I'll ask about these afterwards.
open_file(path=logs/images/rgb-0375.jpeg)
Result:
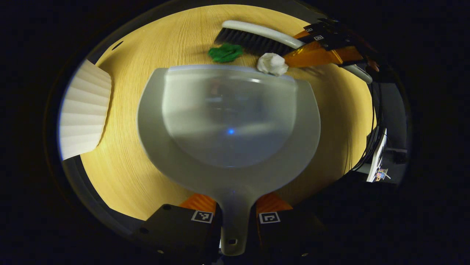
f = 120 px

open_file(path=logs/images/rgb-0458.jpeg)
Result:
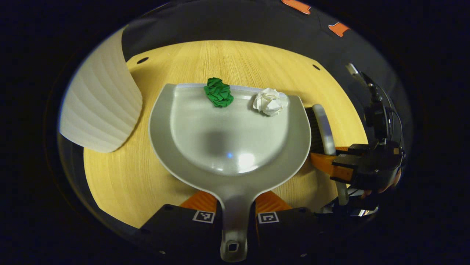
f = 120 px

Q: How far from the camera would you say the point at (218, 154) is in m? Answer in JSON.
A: {"answer_m": 0.136}
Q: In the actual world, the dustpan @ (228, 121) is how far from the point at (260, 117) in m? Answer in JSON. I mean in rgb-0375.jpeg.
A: {"answer_m": 0.041}
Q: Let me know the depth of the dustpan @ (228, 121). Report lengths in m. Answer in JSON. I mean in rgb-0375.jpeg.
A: {"answer_m": 0.138}
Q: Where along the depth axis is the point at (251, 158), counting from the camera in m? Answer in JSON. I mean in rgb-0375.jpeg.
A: {"answer_m": 0.139}
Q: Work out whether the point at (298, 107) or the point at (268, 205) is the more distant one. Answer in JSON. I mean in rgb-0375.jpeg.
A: {"answer": "point at (298, 107)"}
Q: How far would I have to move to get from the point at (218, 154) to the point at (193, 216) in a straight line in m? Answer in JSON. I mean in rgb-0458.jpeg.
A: {"answer_m": 0.086}
